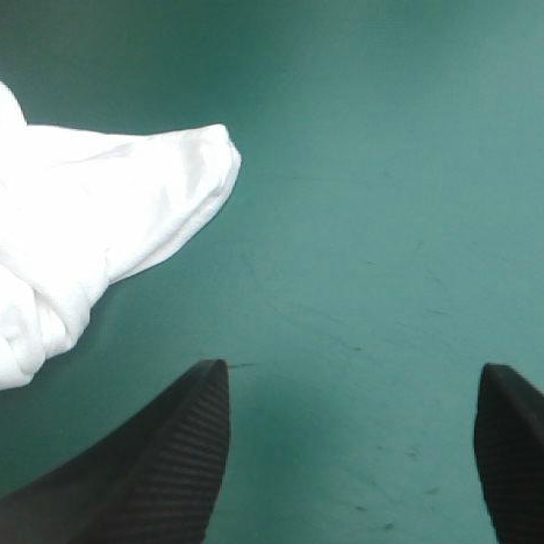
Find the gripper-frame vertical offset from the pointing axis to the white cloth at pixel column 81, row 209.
down 26 millimeters

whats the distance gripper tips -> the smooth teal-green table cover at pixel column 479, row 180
305 millimeters

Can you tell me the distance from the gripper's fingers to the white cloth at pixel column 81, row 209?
284 millimeters

